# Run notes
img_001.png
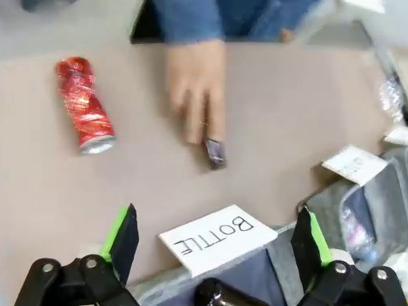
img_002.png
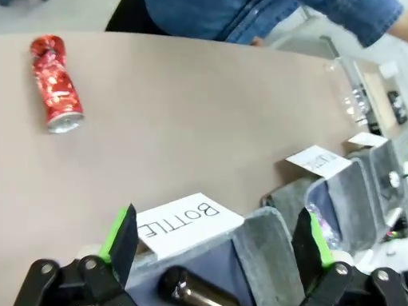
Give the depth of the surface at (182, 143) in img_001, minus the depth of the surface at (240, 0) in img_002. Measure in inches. -4.1
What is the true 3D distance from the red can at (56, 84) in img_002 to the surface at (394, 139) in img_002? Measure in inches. 81.6
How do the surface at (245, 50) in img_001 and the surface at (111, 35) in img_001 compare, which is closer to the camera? surface at (245, 50) in img_001
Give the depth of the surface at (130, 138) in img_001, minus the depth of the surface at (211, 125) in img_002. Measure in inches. -4.2
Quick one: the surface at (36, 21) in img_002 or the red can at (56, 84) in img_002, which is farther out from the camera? surface at (36, 21) in img_002
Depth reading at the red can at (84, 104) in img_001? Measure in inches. 13.8
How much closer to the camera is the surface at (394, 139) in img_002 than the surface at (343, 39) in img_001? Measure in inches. 40.1
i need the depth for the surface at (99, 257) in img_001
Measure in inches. 3.9
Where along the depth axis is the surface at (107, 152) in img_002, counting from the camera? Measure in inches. 15.5
